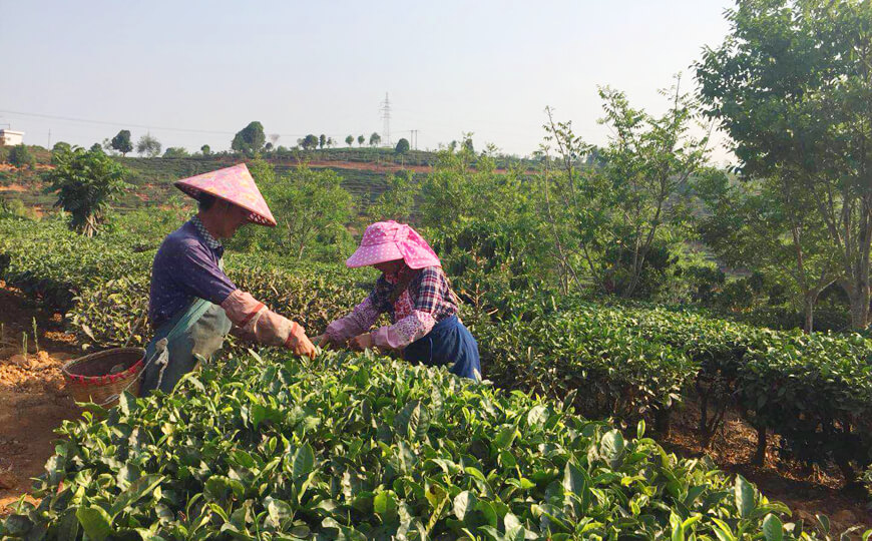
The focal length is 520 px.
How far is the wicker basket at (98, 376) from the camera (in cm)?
240.8
